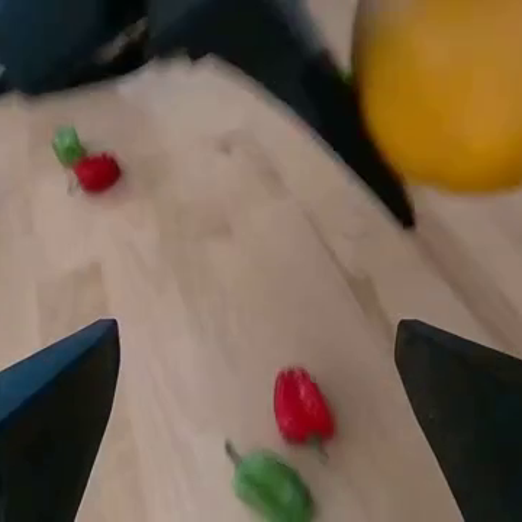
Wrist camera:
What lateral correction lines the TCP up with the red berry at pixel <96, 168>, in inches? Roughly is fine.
It comes to 4 in left.
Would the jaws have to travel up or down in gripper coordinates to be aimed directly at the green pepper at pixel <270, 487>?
It's down in the gripper's frame.
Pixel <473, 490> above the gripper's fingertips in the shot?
No.
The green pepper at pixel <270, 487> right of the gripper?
Yes.
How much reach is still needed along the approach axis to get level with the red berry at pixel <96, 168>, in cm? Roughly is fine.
Around 27 cm to go.
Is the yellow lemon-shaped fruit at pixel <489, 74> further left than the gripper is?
No.
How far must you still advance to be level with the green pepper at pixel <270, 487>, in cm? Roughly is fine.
The green pepper at pixel <270, 487>: 6 cm.
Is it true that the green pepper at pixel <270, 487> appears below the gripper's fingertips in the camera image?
Yes.
